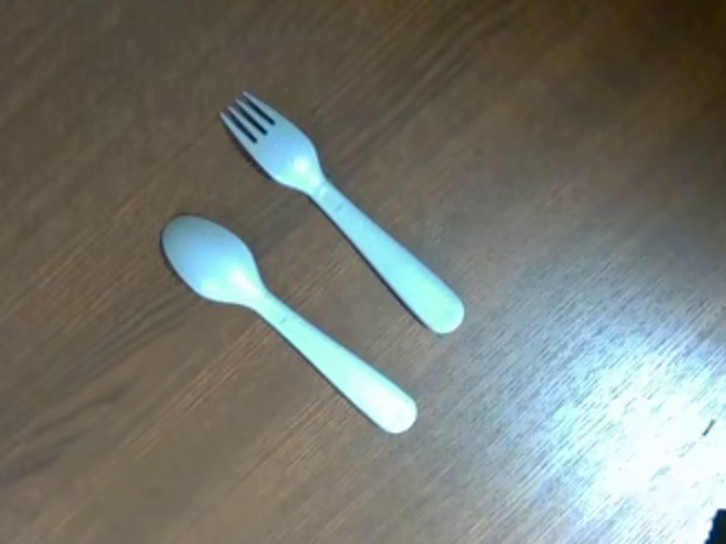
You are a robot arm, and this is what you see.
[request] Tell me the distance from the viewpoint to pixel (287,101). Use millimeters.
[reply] 360 millimeters
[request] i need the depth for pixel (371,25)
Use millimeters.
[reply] 365 millimeters
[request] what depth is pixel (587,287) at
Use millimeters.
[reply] 394 millimeters
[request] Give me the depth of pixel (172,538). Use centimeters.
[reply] 36 centimeters
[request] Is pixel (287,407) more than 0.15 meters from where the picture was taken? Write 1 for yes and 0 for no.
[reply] 1
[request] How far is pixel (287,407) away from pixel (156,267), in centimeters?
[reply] 10 centimeters
